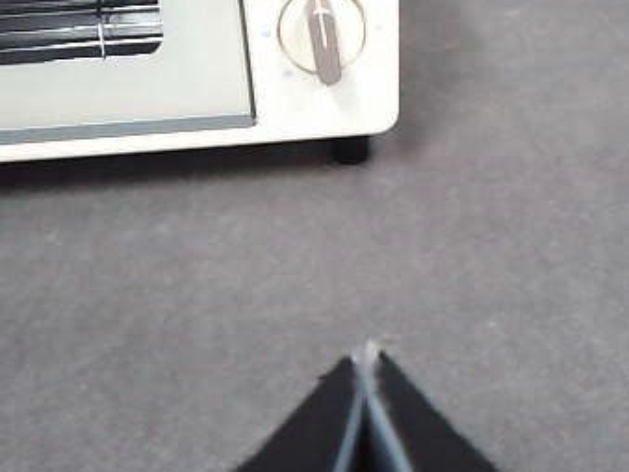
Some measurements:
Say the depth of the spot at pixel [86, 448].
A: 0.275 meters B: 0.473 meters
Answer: A
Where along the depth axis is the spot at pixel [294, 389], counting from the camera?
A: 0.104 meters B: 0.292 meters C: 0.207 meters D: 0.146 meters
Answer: B
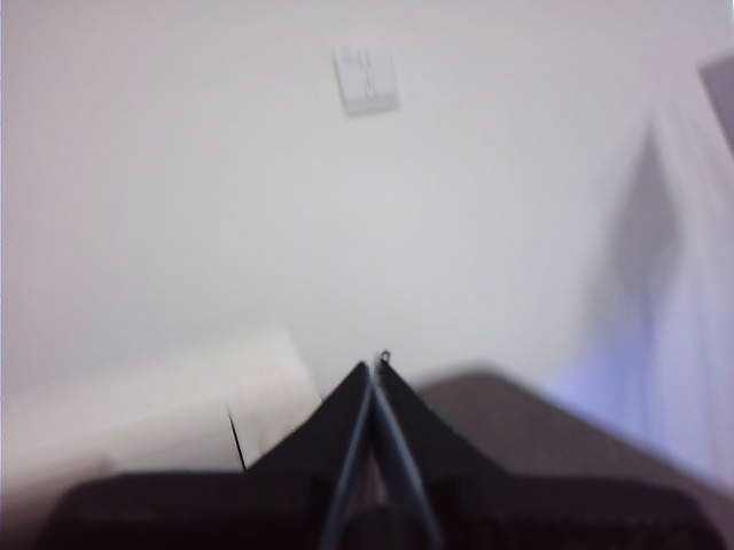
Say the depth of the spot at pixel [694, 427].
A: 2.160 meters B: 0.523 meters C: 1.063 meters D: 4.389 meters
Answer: C
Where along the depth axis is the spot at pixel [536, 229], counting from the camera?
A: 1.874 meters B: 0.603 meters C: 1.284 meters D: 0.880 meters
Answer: D
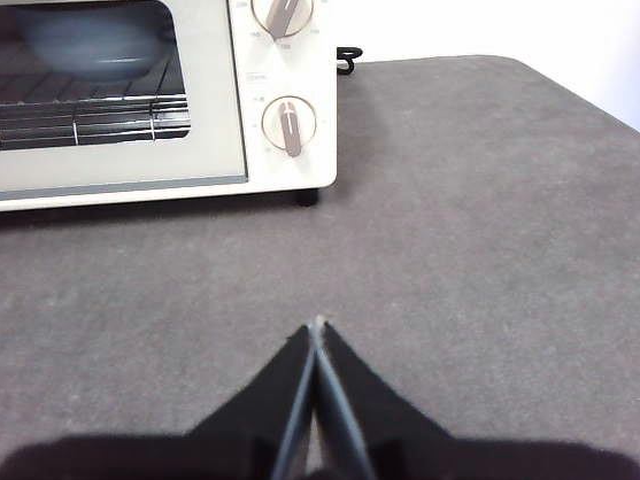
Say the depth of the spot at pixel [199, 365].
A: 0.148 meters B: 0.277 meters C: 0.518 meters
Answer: B
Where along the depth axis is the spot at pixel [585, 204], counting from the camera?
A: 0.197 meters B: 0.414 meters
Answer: B
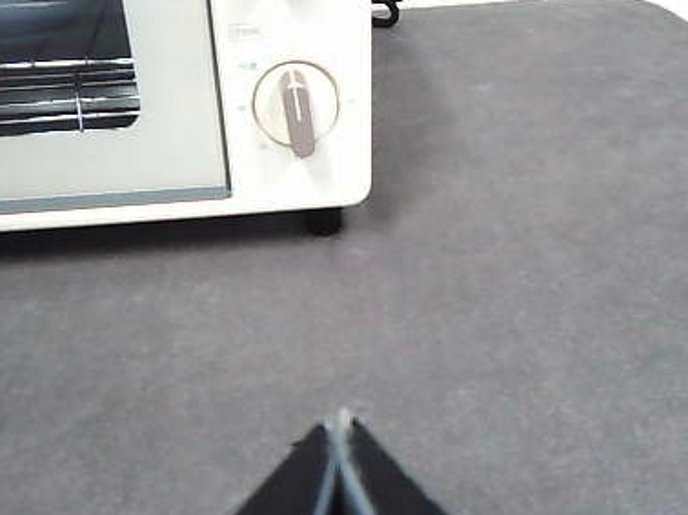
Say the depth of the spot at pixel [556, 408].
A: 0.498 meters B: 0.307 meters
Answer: B
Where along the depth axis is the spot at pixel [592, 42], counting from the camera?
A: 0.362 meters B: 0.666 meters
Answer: B
